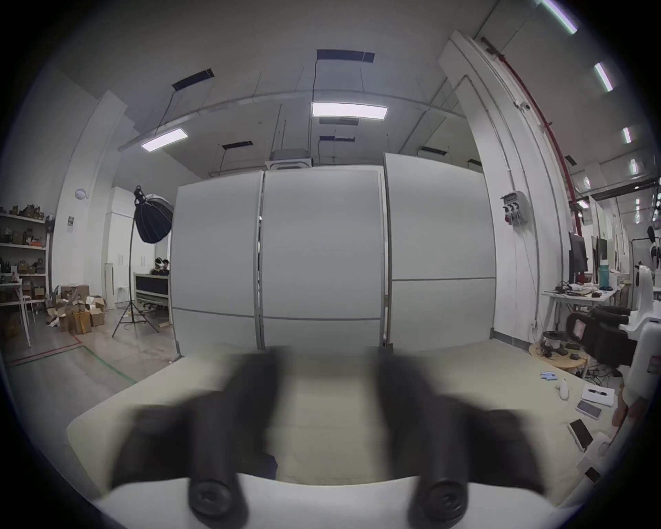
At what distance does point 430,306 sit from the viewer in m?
1.503

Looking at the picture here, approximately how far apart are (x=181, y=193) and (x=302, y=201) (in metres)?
1.354

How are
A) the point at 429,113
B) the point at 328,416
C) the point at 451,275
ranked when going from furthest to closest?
the point at 429,113 > the point at 451,275 > the point at 328,416

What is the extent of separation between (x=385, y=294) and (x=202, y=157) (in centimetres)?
858.0

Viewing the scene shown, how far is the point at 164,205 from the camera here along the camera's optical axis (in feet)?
7.793

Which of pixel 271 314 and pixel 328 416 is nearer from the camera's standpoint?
pixel 328 416

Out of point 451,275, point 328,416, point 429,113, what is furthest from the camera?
point 429,113

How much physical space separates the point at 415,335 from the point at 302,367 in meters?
1.028

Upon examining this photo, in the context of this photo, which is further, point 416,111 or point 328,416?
point 416,111

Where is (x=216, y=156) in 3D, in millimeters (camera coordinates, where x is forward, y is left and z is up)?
(6213, 4585, 4379)

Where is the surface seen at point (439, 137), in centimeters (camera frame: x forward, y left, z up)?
(512.1, -373.9, 438.7)

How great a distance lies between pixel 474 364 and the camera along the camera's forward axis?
31.35 inches

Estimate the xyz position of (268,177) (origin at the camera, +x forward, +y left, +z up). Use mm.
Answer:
(1586, 556, 788)

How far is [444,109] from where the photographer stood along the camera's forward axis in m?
3.008

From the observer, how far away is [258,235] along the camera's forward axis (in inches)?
61.62

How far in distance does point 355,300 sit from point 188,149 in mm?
8274

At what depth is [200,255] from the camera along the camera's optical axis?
1.561m

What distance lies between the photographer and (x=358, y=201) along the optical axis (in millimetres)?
1560

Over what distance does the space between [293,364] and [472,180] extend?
7.402 feet

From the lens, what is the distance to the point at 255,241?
1.558 m

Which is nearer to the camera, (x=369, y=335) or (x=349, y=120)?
(x=369, y=335)

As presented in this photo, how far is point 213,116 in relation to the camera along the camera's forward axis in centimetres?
410.3

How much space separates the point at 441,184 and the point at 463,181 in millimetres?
298
